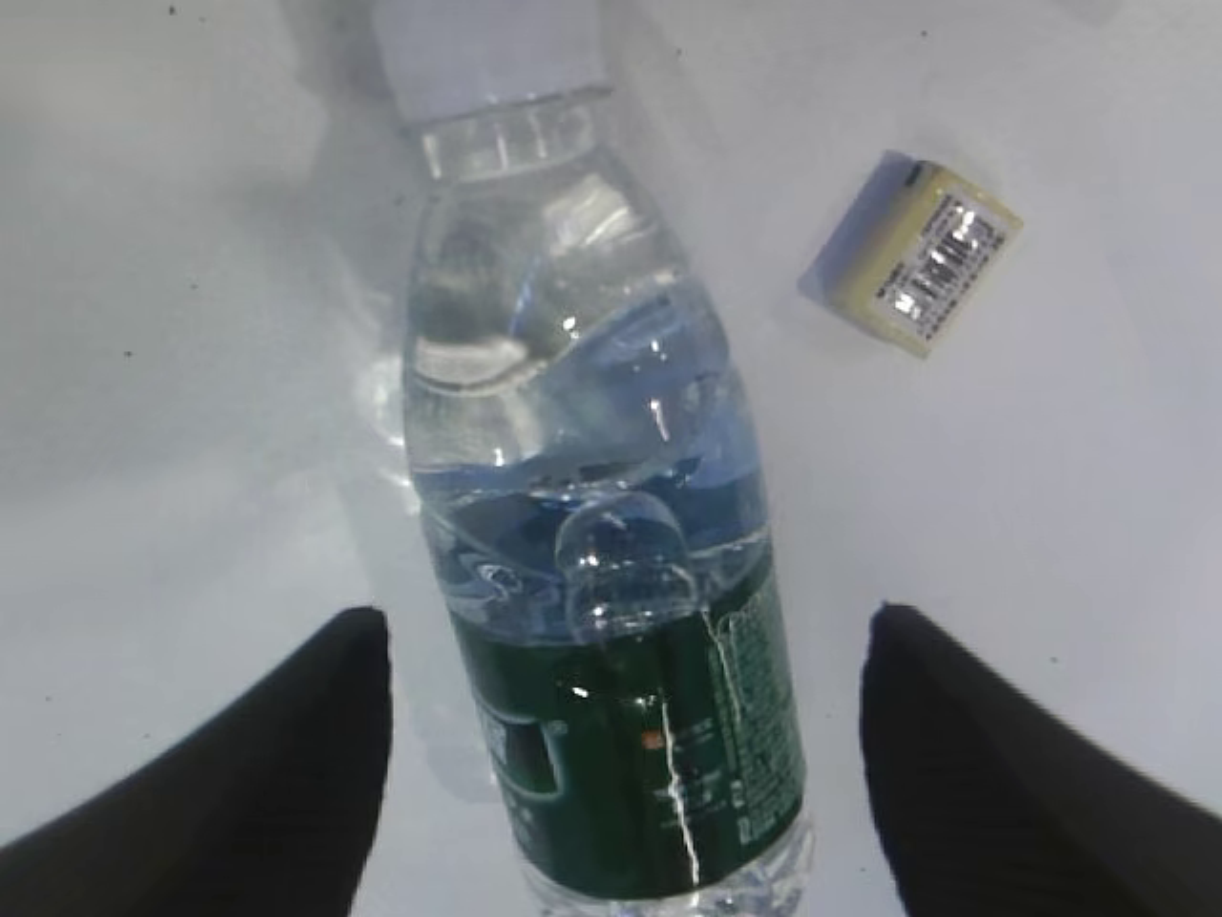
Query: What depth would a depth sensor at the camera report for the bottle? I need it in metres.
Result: 0.140m.
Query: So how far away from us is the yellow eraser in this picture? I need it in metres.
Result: 0.177m.
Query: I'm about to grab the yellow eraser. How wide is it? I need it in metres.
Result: 0.028m.
